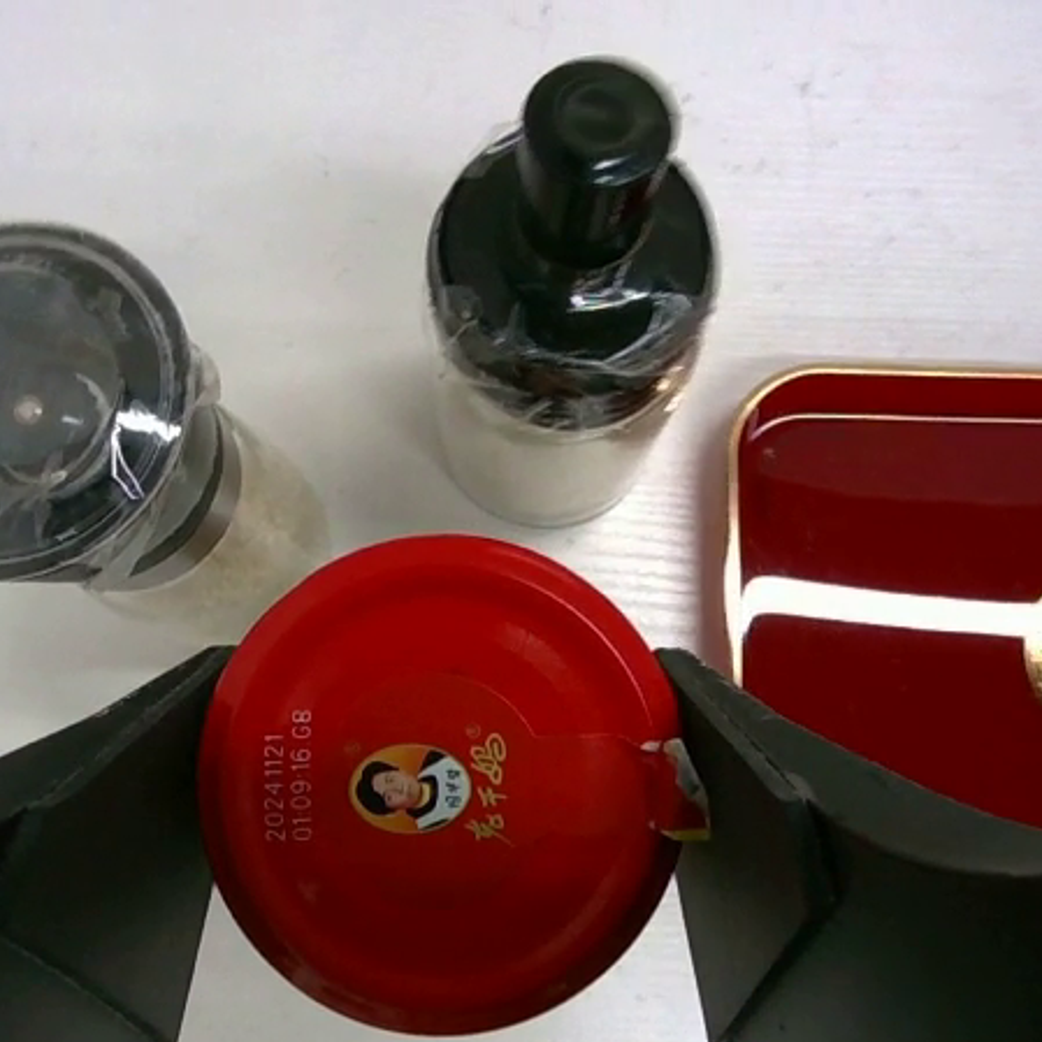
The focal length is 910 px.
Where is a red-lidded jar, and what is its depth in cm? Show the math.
Pixel: (437, 776)
Opposite edges: (390, 545), (497, 1027)
Size in pixels = √((497 − 390)² + (1027 − 545)²) = 494 px
Physical size ≈ 6.3 cm
Depth = focal length × physical size / size in pixels = 910 × 6.3 / 494 = 11.6 cm
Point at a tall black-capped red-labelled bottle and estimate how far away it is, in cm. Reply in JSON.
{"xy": [572, 237], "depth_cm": 15.4}
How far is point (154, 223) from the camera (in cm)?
29.7
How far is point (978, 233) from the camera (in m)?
0.292
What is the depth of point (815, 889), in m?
0.077
